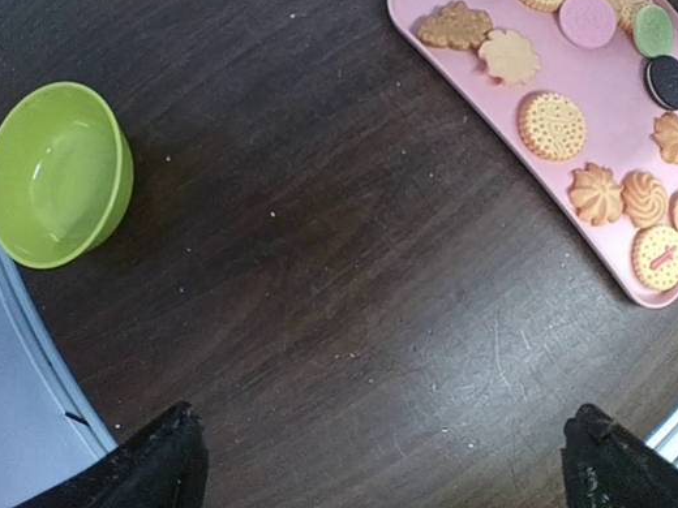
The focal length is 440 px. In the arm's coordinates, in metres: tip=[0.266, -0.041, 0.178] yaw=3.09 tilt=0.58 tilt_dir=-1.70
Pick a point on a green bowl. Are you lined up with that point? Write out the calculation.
Green bowl: pixel (60, 166)
Spot straight below the gripper: (369, 336)
Error right in the image ≈ -0.215 m
Error up in the image ≈ 0.102 m
Image right, in the arm's axes = (cos(yaw), sin(yaw)) = (cos(3.09), sin(3.09)) = (-0.999, 0.052)
Image up, in the arm's axes = (-sin(yaw), cos(yaw)) = (-0.052, -0.999)
Move = error right × image right + error up × image up = -0.215 × (-0.999, 0.052) + 0.102 × (-0.052, -0.999) = (0.209, -0.113) m
Goal = tip + move = (0.266, -0.041) + (0.209, -0.113) = (0.475, -0.154) m
Length of the move = √(0.209² + (-0.113)²) = 0.238 m
Lined up (within 0.02 m)? 0.238 ≥ 0.02, so no
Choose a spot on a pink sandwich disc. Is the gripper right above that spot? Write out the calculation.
Pink sandwich disc: pixel (587, 16)
Spot straight below the gripper: (369, 336)
Error right in the image ≈ 0.160 m
Error up in the image ≈ 0.225 m
Image right, in the arm's axes = (cos(yaw), sin(yaw)) = (cos(3.09), sin(3.09)) = (-0.999, 0.052)
Image up, in the arm's axes = (-sin(yaw), cos(yaw)) = (-0.052, -0.999)
Move = error right × image right + error up × image up = 0.160 × (-0.999, 0.052) + 0.225 × (-0.052, -0.999) = (-0.172, -0.216) m
Goal = tip + move = (0.266, -0.041) + (-0.172, -0.216) = (0.094, -0.257) m
Length of the move = √((-0.172)² + (-0.216)²) = 0.276 m
Lined up (within 0.02 m)? 0.276 ≥ 0.02, so no
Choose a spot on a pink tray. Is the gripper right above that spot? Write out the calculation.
Pink tray: pixel (601, 78)
Spot straight below the gripper: (369, 336)
Error right in the image ≈ 0.172 m
Error up in the image ≈ 0.181 m
Image right, in the arm's axes = (cos(yaw), sin(yaw)) = (cos(3.09), sin(3.09)) = (-0.999, 0.052)
Image up, in the arm's axes = (-sin(yaw), cos(yaw)) = (-0.052, -0.999)
Move = error right × image right + error up × image up = 0.172 × (-0.999, 0.052) + 0.181 × (-0.052, -0.999) = (-0.181, -0.172) m
Goal = tip + move = (0.266, -0.041) + (-0.181, -0.172) = (0.085, -0.213) m
Length of the move = √((-0.181)² + (-0.172)²) = 0.250 m
Lined up (within 0.02 m)? 0.250 ≥ 0.02, so no
